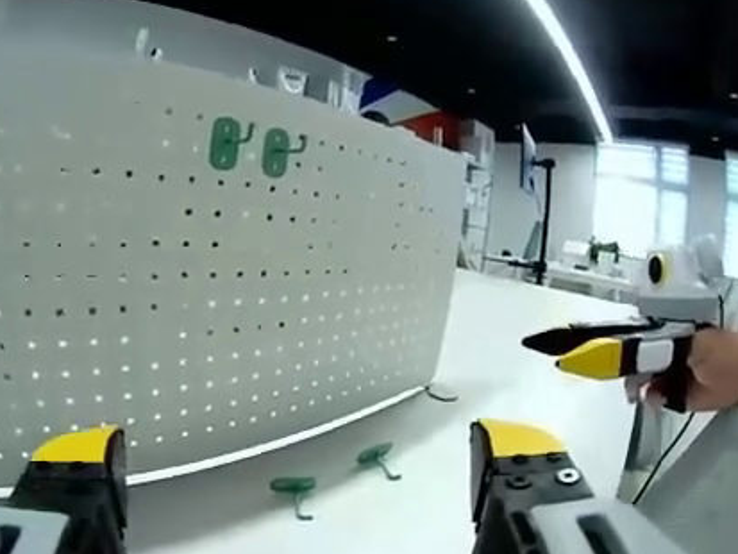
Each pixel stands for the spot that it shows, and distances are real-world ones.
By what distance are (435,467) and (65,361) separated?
38.9cm

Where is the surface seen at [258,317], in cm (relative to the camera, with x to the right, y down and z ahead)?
(-10.2, 3.8, 34.0)

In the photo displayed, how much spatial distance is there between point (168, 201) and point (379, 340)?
31.6 centimetres

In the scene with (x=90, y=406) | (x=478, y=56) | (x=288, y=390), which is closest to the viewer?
(x=90, y=406)

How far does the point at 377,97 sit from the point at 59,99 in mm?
4087

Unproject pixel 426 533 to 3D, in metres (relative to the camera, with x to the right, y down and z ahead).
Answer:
(0.065, 0.234, 0.289)

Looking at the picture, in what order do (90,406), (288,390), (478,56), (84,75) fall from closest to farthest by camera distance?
(84,75)
(90,406)
(288,390)
(478,56)

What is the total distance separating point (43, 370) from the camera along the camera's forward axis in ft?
0.66

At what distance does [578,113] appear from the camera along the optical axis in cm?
435.6

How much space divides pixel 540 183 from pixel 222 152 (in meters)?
5.51

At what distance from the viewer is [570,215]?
5182 millimetres

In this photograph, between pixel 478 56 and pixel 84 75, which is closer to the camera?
pixel 84 75

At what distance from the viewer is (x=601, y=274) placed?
10.652 ft

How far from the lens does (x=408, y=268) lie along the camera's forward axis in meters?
0.50

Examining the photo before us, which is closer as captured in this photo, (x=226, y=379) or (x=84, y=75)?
(x=84, y=75)

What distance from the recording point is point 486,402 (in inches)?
22.53

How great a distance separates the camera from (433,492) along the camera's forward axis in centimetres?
35.1

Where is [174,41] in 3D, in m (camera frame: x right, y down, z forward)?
(-1.403, -1.798, 2.184)

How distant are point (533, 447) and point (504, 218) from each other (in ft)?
18.75

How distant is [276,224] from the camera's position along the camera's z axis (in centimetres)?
33.3

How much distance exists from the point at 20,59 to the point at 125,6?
2.91m

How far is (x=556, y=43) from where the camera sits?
2348mm

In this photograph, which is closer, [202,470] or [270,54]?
[202,470]
